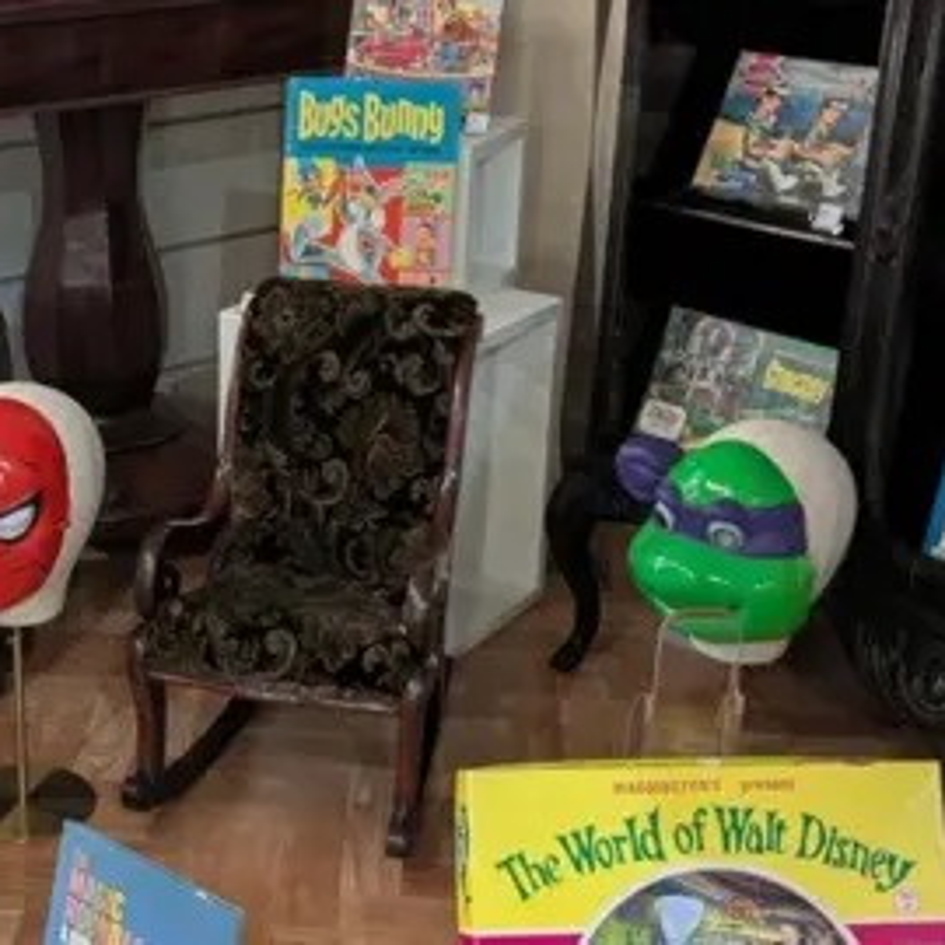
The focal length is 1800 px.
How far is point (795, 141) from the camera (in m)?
2.869
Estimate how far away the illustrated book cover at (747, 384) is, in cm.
298.9
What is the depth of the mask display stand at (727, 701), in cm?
232.8
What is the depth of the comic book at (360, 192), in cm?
292.2
